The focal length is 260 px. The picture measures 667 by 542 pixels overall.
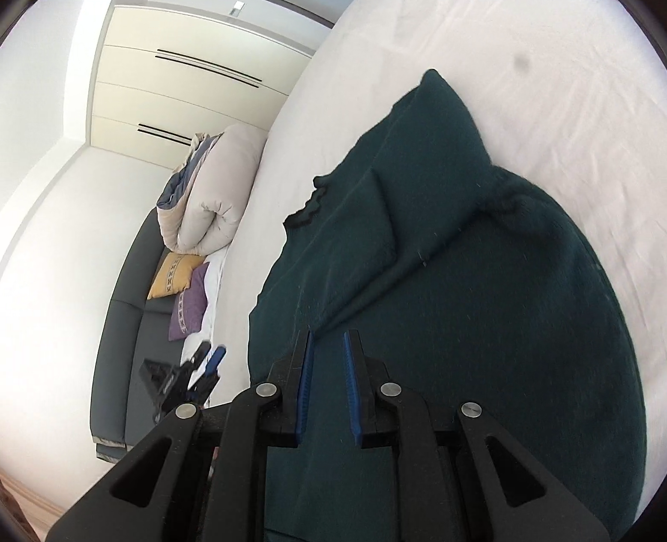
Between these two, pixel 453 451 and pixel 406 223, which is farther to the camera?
pixel 406 223

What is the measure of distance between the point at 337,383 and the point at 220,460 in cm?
21.3

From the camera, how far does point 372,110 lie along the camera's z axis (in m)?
0.342

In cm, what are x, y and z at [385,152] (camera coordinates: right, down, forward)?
(5.4, -12.4, 25.8)

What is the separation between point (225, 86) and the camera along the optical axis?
5.262 ft

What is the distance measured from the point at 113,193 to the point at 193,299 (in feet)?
4.841

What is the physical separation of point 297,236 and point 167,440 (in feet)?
1.267

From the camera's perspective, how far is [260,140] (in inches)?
50.32

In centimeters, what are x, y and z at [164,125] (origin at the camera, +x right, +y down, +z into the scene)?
(-144.3, -124.7, 171.4)

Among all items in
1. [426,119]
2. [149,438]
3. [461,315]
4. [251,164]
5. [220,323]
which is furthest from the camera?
[251,164]

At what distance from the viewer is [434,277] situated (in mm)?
184

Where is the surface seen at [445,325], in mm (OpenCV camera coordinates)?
(74, 36, 165)

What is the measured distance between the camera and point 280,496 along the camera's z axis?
264 mm

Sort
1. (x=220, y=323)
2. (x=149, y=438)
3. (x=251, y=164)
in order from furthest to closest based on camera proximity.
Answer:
(x=251, y=164)
(x=220, y=323)
(x=149, y=438)

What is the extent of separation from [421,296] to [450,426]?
134 millimetres

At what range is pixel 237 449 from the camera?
51mm

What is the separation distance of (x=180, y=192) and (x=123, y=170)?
1470mm

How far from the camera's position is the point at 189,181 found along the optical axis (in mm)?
1083

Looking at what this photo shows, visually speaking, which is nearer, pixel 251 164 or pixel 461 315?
pixel 461 315

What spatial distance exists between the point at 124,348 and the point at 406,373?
1.611 m

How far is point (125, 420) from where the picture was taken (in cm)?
97.7

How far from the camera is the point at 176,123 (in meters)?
1.741

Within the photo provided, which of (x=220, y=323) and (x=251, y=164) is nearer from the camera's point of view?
(x=220, y=323)
